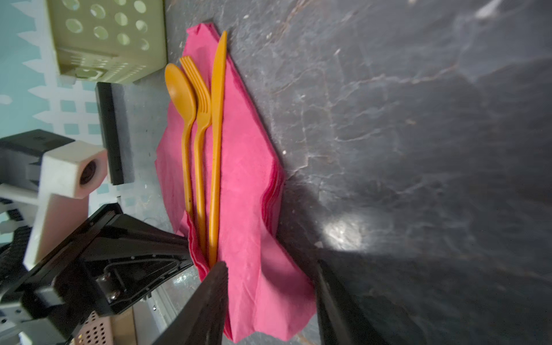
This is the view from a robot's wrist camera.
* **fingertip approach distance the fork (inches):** 4
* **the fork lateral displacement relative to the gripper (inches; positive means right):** -2
